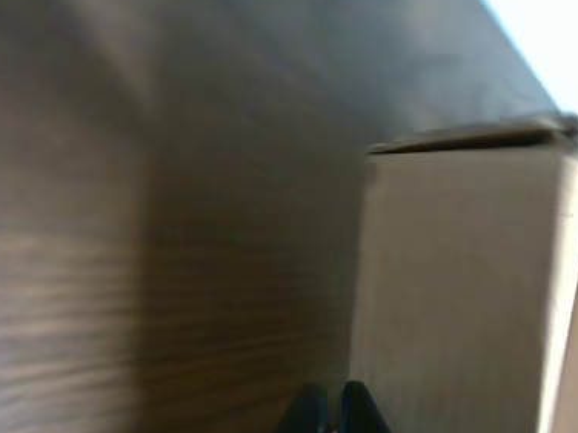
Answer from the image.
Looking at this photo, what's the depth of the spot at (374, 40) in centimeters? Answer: 28.5 cm
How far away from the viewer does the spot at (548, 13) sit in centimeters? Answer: 46.4 cm
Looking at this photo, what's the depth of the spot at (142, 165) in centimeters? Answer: 17.2 cm
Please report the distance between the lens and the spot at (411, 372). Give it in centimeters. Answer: 10.5 cm
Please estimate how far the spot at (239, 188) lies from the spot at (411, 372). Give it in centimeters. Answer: 12.3 cm
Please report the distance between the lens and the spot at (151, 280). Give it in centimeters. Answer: 17.8 cm
